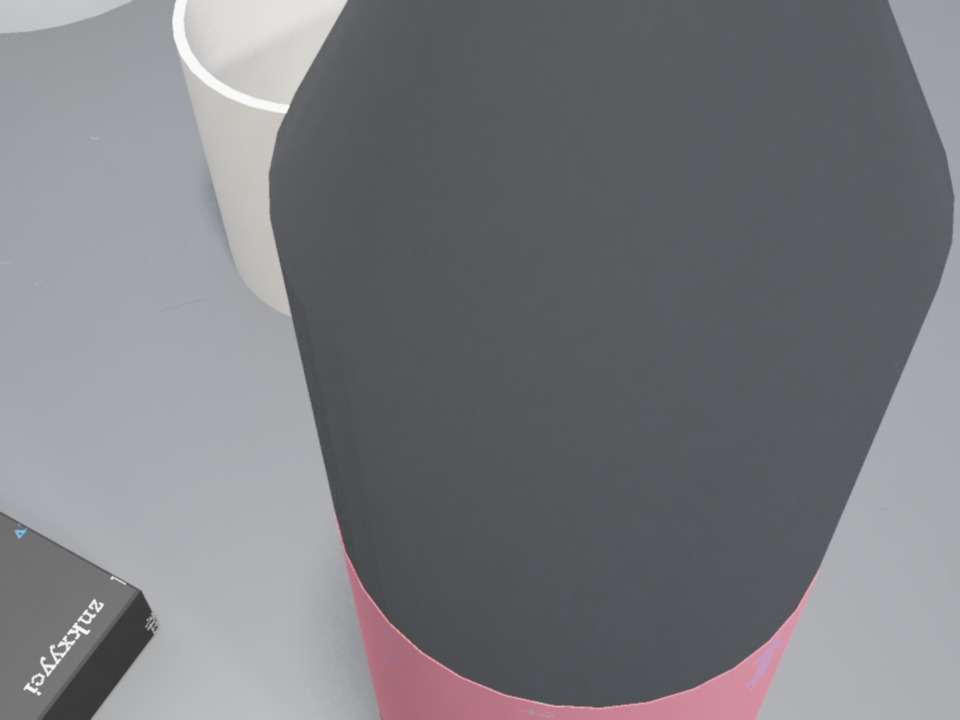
- camera-to-point (363, 626) distance: 24.7 centimetres
- camera-to-point (951, 289) distance: 45.3 centimetres
- camera-to-point (619, 429) distance: 14.5 centimetres
